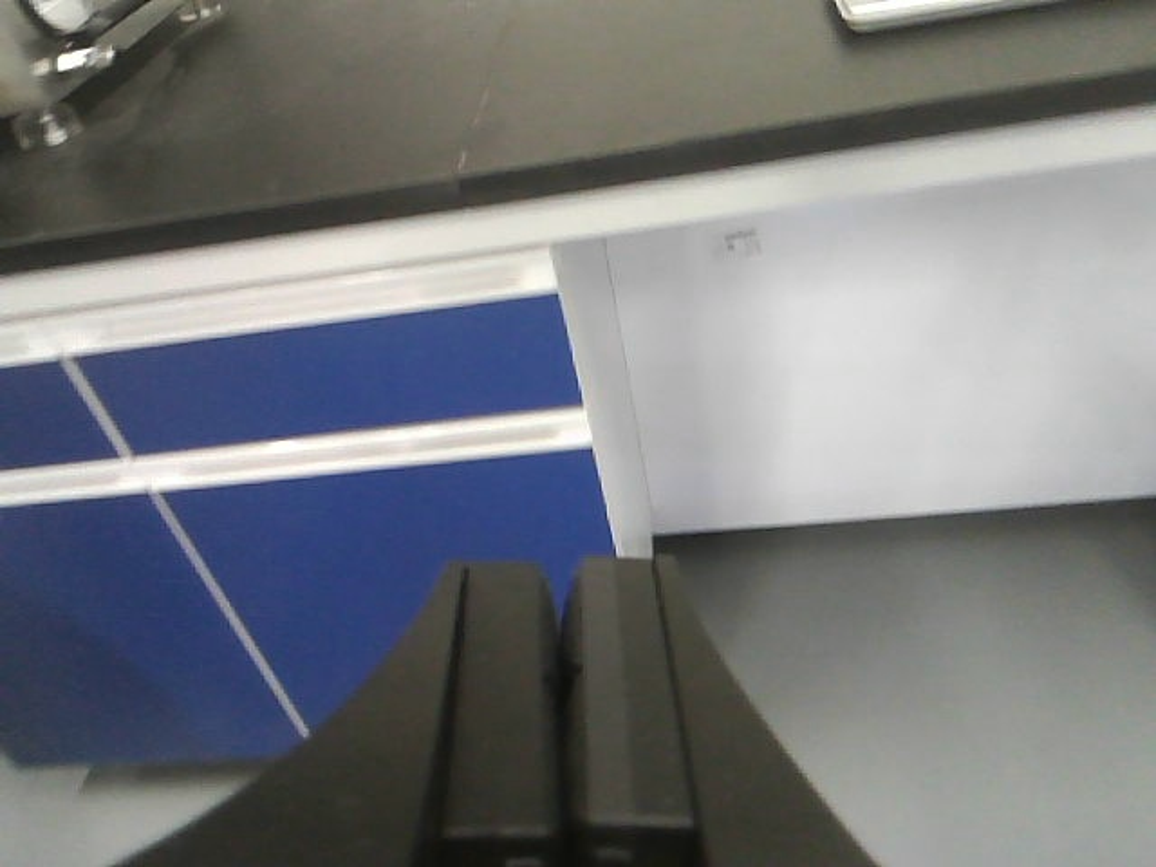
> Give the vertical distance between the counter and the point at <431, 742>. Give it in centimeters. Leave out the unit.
15.9
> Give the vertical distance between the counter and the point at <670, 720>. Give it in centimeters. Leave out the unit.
15.2
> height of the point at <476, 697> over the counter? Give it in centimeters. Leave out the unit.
15.1
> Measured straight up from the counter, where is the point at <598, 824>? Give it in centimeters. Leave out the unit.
15.6
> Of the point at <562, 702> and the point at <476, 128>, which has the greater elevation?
point at <562, 702>
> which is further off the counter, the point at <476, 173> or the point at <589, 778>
point at <589, 778>
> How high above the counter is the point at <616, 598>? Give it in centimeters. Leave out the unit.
14.4
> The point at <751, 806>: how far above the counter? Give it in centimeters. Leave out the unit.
15.7
